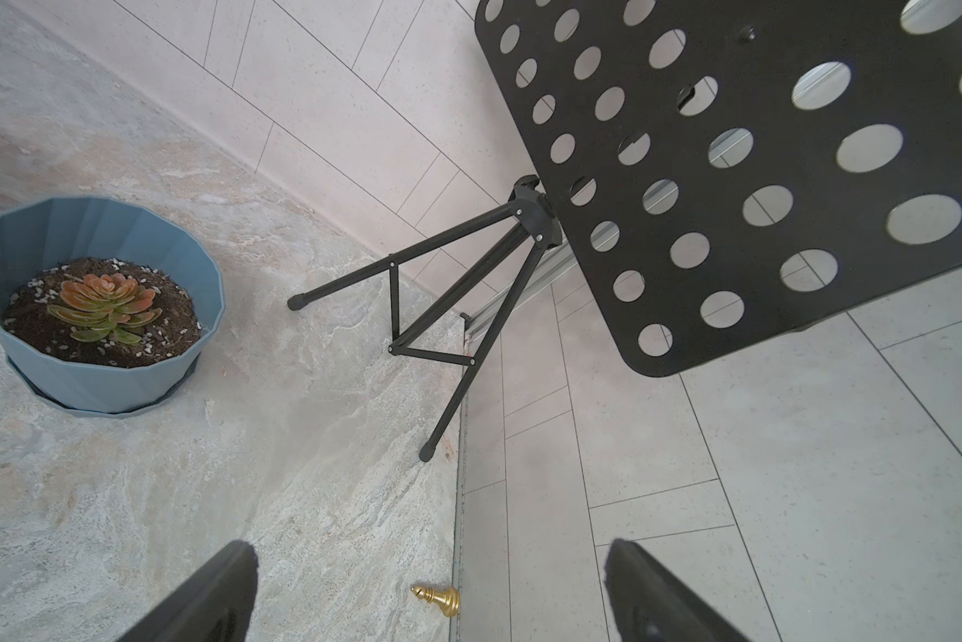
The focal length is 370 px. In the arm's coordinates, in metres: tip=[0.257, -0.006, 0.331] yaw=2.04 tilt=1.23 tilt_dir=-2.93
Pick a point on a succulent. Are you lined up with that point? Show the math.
Succulent: pixel (111, 299)
Going straight down, the gripper lands at: (195, 630)
Offset right in the image ≈ -0.146 m
Offset up in the image ≈ 0.185 m
Image right, in the arm's axes = (cos(yaw), sin(yaw)) = (cos(2.04), sin(2.04)) = (-0.452, 0.892)
Image up, in the arm's axes = (-sin(yaw), cos(yaw)) = (-0.892, -0.452)
Move = offset right × image right + offset up × image up = -0.146 × (-0.452, 0.892) + 0.185 × (-0.892, -0.452) = (-0.099, -0.214) m
New position = tip + move = (0.257, -0.006) + (-0.099, -0.214) = (0.158, -0.220) m
Distance to move = √((-0.099)² + (-0.214)²) = 0.236 m
Lined up (within 0.02 m)? 0.236 ≥ 0.02, so no
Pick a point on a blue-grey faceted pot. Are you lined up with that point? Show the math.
Blue-grey faceted pot: pixel (46, 233)
Going straight down, the gripper lands at: (195, 630)
Offset right in the image ≈ -0.200 m
Offset up in the image ≈ 0.212 m
Image right, in the arm's axes = (cos(yaw), sin(yaw)) = (cos(2.04), sin(2.04)) = (-0.452, 0.892)
Image up, in the arm's axes = (-sin(yaw), cos(yaw)) = (-0.892, -0.452)
Move = offset right × image right + offset up × image up = -0.200 × (-0.452, 0.892) + 0.212 × (-0.892, -0.452) = (-0.099, -0.274) m
New position = tip + move = (0.257, -0.006) + (-0.099, -0.274) = (0.158, -0.280) m
Distance to move = √((-0.099)² + (-0.274)²) = 0.291 m
Lined up (within 0.02 m)? 0.291 ≥ 0.02, so no
